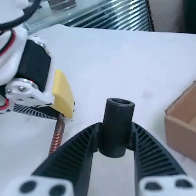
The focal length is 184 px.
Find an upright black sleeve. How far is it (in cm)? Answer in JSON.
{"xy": [117, 124], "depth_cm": 11.7}
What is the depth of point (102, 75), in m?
0.322
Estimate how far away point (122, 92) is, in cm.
27.4
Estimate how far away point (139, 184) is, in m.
0.075
